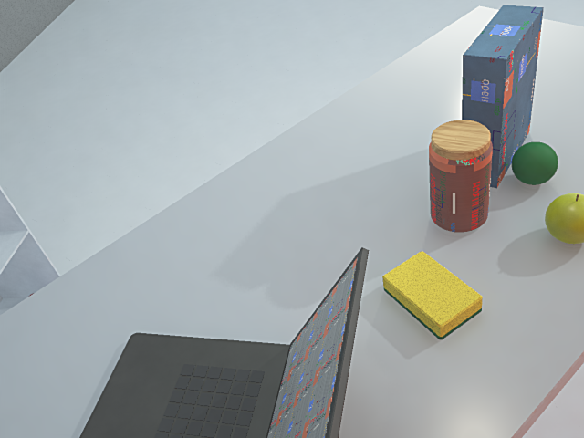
**Which is farther away in this picture, the sponge at pixel column 432, row 295 or the ball at pixel column 535, row 163?**
The ball

**Which is farther away in this picture, the jar at pixel column 460, row 175 or the point at column 316, row 349?**
The jar at pixel column 460, row 175

**Which is farther away in this picture, the point at column 512, row 302 or the point at column 294, row 117?**
The point at column 294, row 117

**Which is farther away in this picture, the point at column 197, row 145 or the point at column 506, row 20?**
The point at column 197, row 145

**I need the actual distance from the ball at pixel column 535, row 163 to the jar at pixel column 460, row 175, not the on-screen one.**
Roughly 15.9 centimeters

**Say the depth of the box at pixel column 503, row 81.**
Roughly 77.0 centimeters

**need distance the sponge at pixel column 432, row 295 to the box at pixel column 503, row 81**
Roughly 30.8 centimeters

